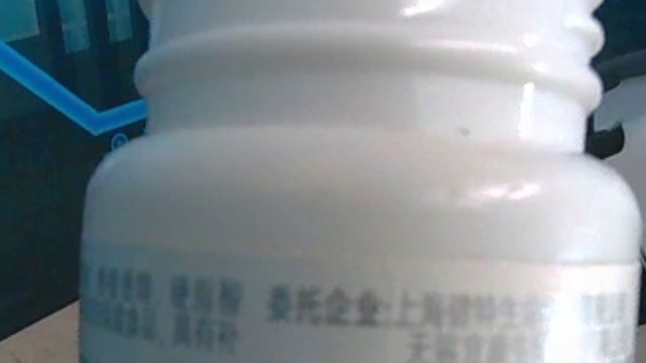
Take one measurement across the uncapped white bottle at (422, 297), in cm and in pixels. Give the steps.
Real size ~ 4.3 cm
Edge pixels: (79, 289), (637, 303)
Size in the image = sqrt((637 - 79)**2 + (303 - 289)**2) = 558 px
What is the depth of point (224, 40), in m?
0.05
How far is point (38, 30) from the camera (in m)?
0.57
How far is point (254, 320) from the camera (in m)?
0.05
